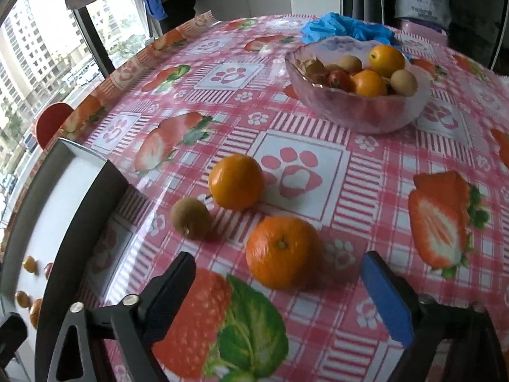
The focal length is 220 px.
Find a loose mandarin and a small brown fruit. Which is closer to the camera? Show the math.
Loose mandarin: at (283, 251), depth ≈ 9.3 cm
Small brown fruit: at (190, 219), depth ≈ 12.0 cm
Depths: 9.3 < 12.0
Answer: loose mandarin
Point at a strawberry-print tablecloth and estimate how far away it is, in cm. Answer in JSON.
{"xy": [442, 151], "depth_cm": 14.6}
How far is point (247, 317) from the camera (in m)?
0.106
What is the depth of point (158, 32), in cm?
114.5
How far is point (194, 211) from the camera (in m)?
0.121
